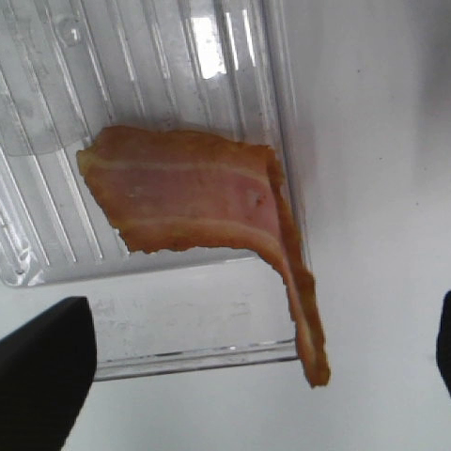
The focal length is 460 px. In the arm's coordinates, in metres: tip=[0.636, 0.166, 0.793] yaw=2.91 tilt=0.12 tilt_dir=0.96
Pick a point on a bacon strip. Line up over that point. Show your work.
Bacon strip: pixel (180, 190)
Where the gripper would land: (270, 233)
Gap right in the picture ≈ -0.033 m
Gap up in the picture ≈ 0.011 m
Picture right, in the arm's axes = (cos(yaw), sin(yaw)) = (cos(2.91), sin(2.91)) = (-0.973, 0.230)
Picture up, in the arm's axes = (-sin(yaw), cos(yaw)) = (-0.230, -0.973)
Move = gap right · picture right + gap up · picture up = -0.033 · (-0.973, 0.230) + 0.011 · (-0.230, -0.973) = (0.030, -0.018) m
Goal = tip + move = (0.636, 0.166) + (0.030, -0.018) = (0.666, 0.148) m
Length of the move = √(0.030² + (-0.018)²) = 0.035 m
Lined up before the move (within 0.02 m)? 0.035 ≥ 0.02, so no
